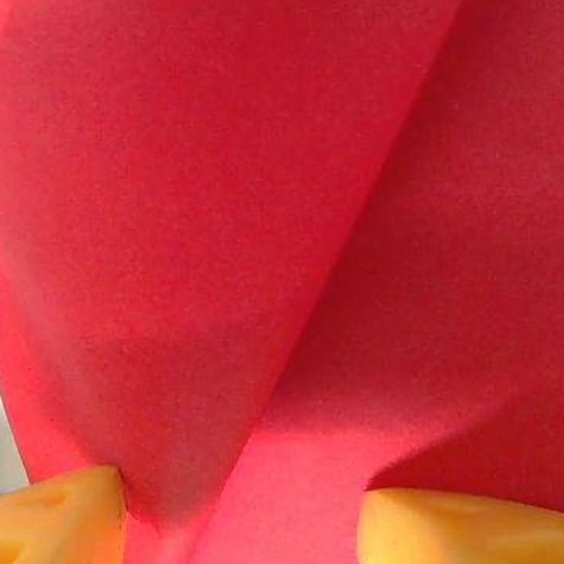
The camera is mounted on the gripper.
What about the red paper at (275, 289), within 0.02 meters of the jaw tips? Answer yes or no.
No
